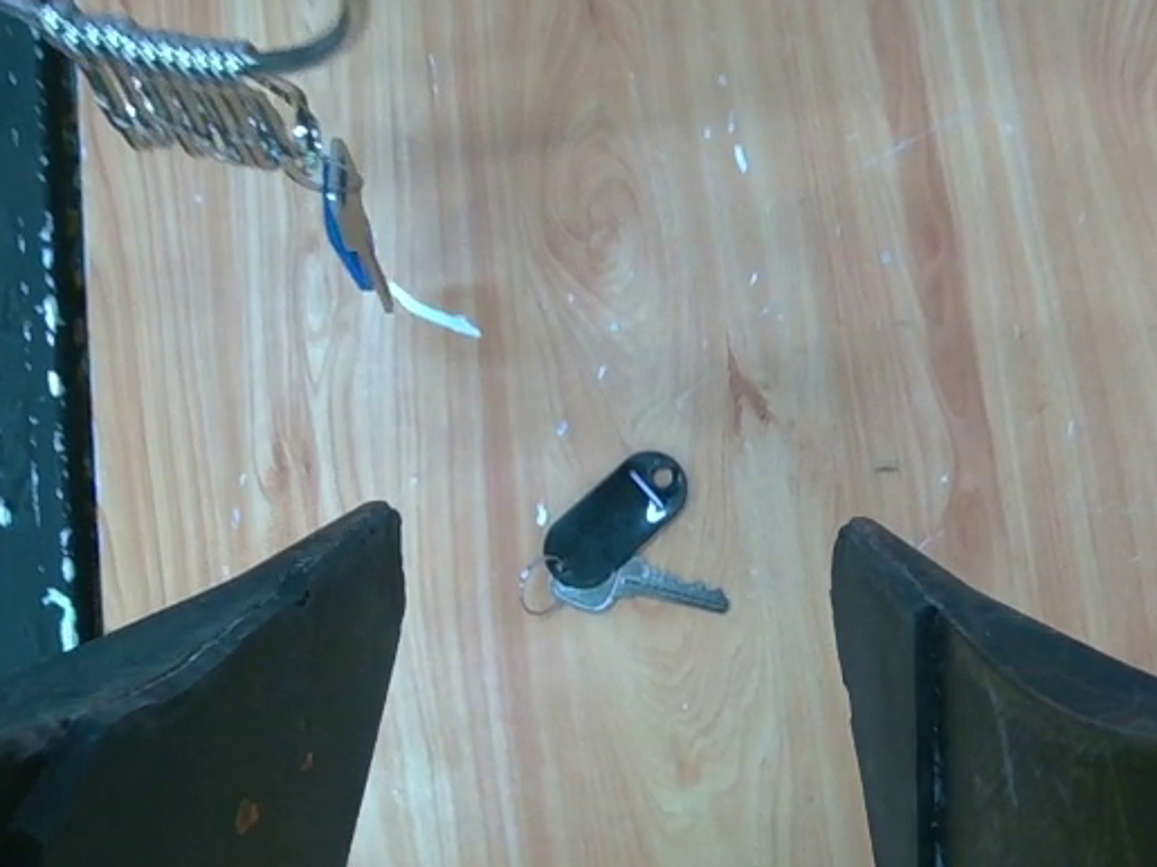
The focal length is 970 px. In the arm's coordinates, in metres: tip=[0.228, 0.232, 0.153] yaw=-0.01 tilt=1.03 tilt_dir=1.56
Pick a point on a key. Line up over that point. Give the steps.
Key: pixel (639, 580)
Going straight down, the gripper lands at: (637, 547)
Offset right in the picture ~ 0.001 m
Offset up in the picture ~ -0.009 m
Picture right, in the arm's axes = (cos(yaw), sin(yaw)) = (cos(-0.01), sin(-0.01)) = (1.000, -0.010)
Picture up, in the arm's axes = (-sin(yaw), cos(yaw)) = (0.010, 1.000)
Move = offset right * picture right + offset up * picture up = 0.001 * (1.000, -0.010) + (-0.009) * (0.010, 1.000) = (0.001, -0.009) m
Goal = tip + move = (0.228, 0.232) + (0.001, -0.009) = (0.229, 0.223) m
Distance to move = sqrt(0.001**2 + (-0.009)**2) = 0.009 m
Lined up before the move (within 0.02 m)? 0.009 < 0.02, so yes
